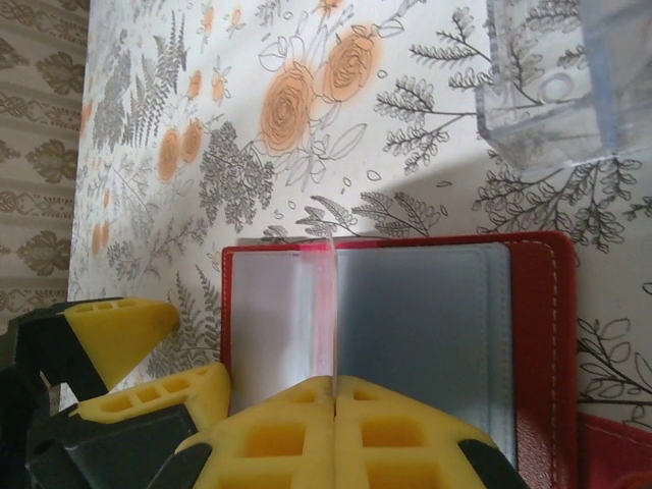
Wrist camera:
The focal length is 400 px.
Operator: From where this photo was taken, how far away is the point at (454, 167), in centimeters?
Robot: About 11.8cm.
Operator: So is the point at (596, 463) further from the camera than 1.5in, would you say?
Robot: yes
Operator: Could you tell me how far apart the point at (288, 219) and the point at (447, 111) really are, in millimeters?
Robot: approx 83mm
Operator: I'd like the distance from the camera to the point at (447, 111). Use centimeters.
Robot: Looks like 12.1cm.
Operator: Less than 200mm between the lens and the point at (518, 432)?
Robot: yes
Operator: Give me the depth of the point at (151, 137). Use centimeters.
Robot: Estimated at 32.9cm.
